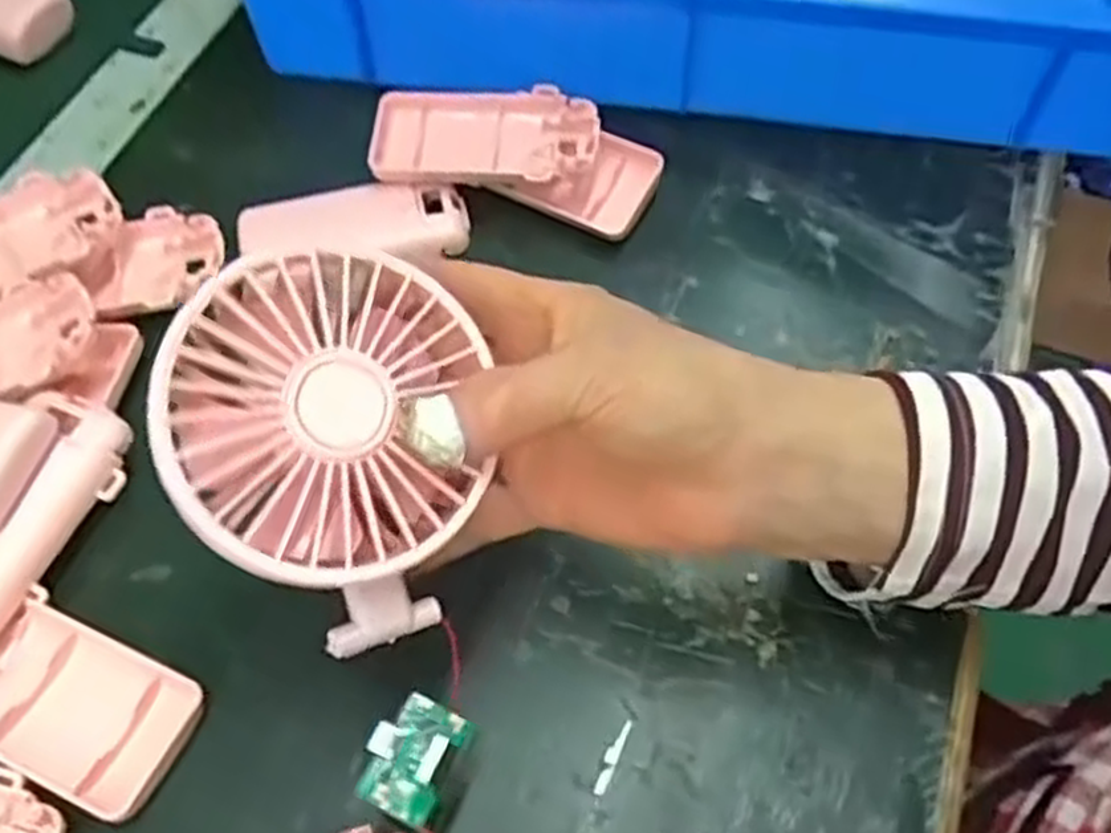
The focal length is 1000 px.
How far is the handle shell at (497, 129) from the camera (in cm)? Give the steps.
Edge pixels: (371, 137), (600, 133)
Real size: about 9.9 cm
Size in the image = sqrt((600 - 371)^2 + (137 - 133)^2) = 229 px
Depth = focal length * real size / size in the image = 1000 * 9.9 / 229 = 43.2 cm
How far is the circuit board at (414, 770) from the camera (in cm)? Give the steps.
Edge pixels: (437, 702), (388, 819)
Real size: about 3.5 cm
Size in the image = sqrt((437 - 388)^2 + (819 - 702)^2) = 127 px
Depth = focal length * real size / size in the image = 1000 * 3.5 / 127 = 27.6 cm
